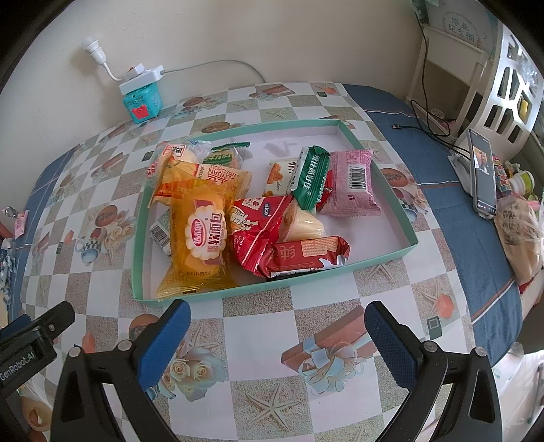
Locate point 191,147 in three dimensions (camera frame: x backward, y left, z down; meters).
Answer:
(-0.239, 0.109, -0.121)

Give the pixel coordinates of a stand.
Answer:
(462, 172)

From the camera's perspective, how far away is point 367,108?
368mm

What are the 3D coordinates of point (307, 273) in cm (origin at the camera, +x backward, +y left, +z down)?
(-16.7, -2.6, 2.7)

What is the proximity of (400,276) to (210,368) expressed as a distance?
21.5cm

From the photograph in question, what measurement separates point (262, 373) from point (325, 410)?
6.9 cm

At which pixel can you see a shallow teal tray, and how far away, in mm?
[374, 231], 220 mm

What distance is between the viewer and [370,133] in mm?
317

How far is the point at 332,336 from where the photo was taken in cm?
17.3

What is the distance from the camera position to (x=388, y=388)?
14.0 cm

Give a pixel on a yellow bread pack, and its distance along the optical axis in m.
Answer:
(201, 245), 0.152 m

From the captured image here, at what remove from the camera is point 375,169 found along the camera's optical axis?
0.772 ft

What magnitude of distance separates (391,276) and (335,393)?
13.2cm

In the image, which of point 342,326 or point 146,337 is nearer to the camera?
point 146,337

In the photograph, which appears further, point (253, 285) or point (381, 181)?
point (381, 181)

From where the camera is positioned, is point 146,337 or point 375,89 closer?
point 146,337

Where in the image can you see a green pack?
(311, 177)

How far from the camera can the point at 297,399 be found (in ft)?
0.473

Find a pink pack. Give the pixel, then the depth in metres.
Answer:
[352,182], 0.202 metres

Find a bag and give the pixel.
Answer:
(520, 238)

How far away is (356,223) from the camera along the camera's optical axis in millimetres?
225

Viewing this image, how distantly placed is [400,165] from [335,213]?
174 millimetres

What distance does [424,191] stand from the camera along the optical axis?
9.98 inches
